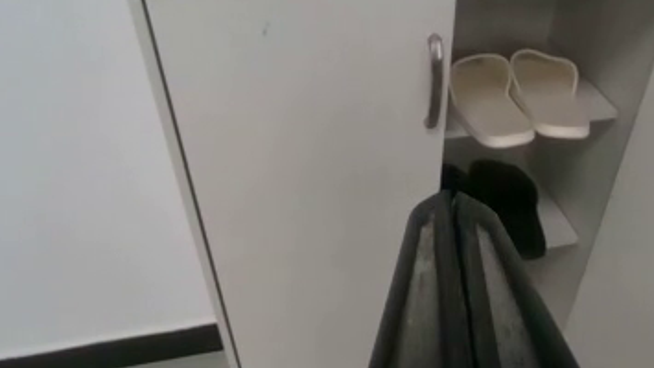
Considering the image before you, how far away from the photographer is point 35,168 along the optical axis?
36.64 inches

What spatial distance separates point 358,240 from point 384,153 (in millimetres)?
122

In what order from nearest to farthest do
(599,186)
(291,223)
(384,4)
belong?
(384,4) → (291,223) → (599,186)

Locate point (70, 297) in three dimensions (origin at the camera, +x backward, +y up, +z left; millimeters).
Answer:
(-1090, -200, 442)

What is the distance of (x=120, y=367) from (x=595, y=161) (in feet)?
3.149

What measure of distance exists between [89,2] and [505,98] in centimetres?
53.4

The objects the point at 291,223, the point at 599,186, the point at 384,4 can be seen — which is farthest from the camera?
the point at 599,186

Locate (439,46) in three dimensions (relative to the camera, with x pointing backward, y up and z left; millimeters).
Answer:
(-564, 127, -105)

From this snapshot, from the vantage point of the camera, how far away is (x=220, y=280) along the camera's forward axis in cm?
68.8

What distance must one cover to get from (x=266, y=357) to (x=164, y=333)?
1.451 ft

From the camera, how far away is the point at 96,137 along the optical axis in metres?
0.917

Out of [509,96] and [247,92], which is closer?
[247,92]

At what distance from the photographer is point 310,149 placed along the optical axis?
61.6 cm

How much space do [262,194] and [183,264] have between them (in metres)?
0.506

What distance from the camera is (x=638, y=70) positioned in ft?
2.319

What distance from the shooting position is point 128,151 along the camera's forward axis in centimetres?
93.9

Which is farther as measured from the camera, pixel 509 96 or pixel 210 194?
pixel 509 96

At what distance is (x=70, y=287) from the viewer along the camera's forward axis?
1.078m

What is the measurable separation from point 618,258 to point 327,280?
43.5 cm

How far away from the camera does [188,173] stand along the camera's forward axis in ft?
1.955

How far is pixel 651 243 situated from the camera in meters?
0.767

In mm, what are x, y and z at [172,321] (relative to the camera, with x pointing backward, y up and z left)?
(-1169, -263, 293)
